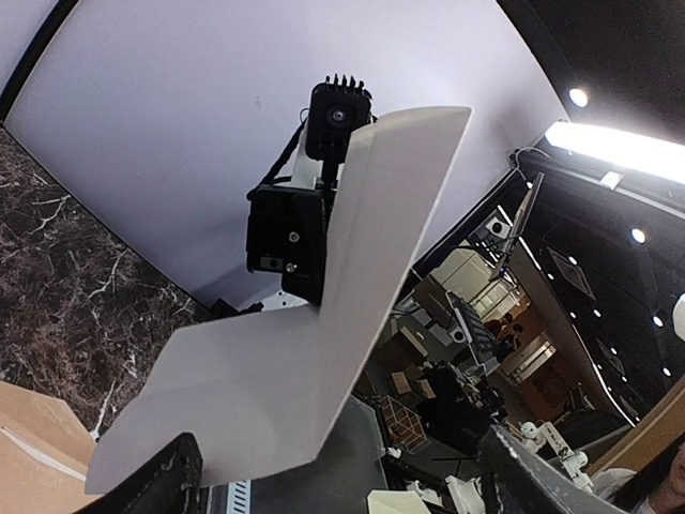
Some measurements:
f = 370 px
(1) Teleop check — nudging the hand 4 centimeters forward, would it still be short of the thin white strip at (54, 465)? Reply YES or NO.
Solution: YES
(2) wrist view, how much up or down to line the jaws with the thin white strip at (54, 465) (cm)? Just the number. Use signs: + is down.
Solution: 22.1
(3) The thin white strip at (54, 465): left or right of the hand?
Solution: left
